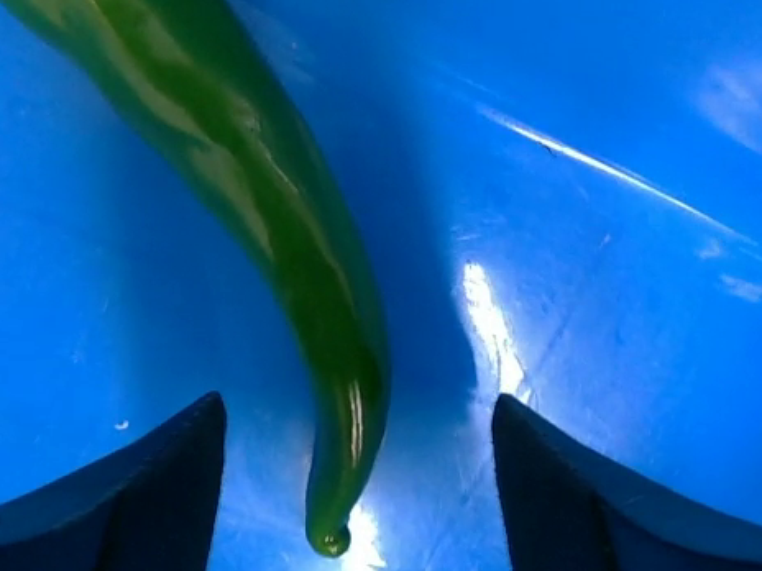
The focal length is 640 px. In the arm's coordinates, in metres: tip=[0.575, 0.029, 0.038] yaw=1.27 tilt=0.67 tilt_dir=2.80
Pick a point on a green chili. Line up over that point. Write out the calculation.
Green chili: pixel (151, 30)
Going straight down, the gripper lands at: (353, 434)
Offset right in the image ≈ -0.036 m
Offset up in the image ≈ 0.082 m
Image right, in the arm's axes = (cos(yaw), sin(yaw)) = (cos(1.27), sin(1.27)) = (0.296, 0.955)
Image up, in the arm's axes = (-sin(yaw), cos(yaw)) = (-0.955, 0.296)
Move = offset right × image right + offset up × image up = -0.036 × (0.296, 0.955) + 0.082 × (-0.955, 0.296) = (-0.089, -0.010) m
Target = tip + move = (0.575, 0.029) + (-0.089, -0.010) = (0.486, 0.019) m
Distance to move = √((-0.089)² + (-0.010)²) = 0.090 m
Already lined up (within 0.02 m)? 0.090 ≥ 0.02, so no
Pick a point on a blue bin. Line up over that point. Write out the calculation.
Blue bin: pixel (605, 169)
Going straight down, the gripper lands at: (353, 434)
Offset right in the image ≈ 0.060 m
Offset up in the image ≈ 0.060 m
Image right, in the arm's axes = (cos(yaw), sin(yaw)) = (cos(1.27), sin(1.27)) = (0.296, 0.955)
Image up, in the arm's axes = (-sin(yaw), cos(yaw)) = (-0.955, 0.296)
Move = offset right × image right + offset up × image up = 0.060 × (0.296, 0.955) + 0.060 × (-0.955, 0.296) = (-0.040, 0.075) m
Target = tip + move = (0.575, 0.029) + (-0.040, 0.075) = (0.535, 0.104) m
Distance to move = √((-0.040)² + 0.075²) = 0.085 m
Already lined up (within 0.02 m)? 0.085 ≥ 0.02, so no
